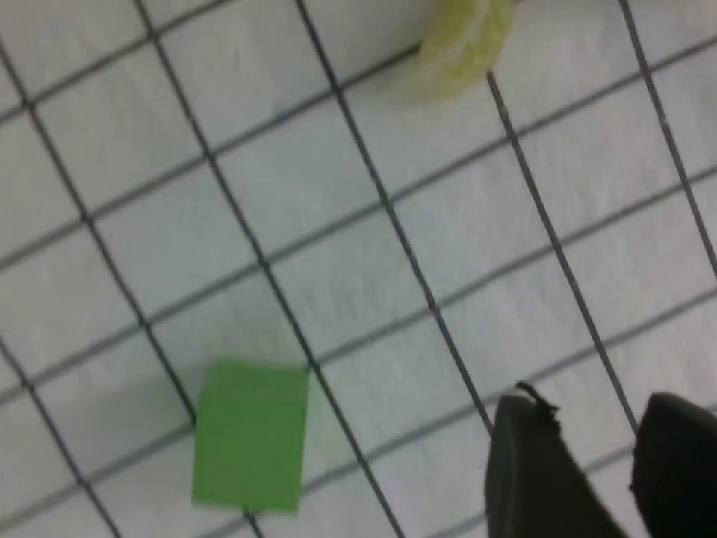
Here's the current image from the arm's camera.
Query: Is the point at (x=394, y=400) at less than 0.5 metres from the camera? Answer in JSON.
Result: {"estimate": true}
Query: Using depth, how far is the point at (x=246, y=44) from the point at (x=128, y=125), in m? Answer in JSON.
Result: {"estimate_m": 0.047}
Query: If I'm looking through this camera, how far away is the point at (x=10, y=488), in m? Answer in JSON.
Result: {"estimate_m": 0.235}
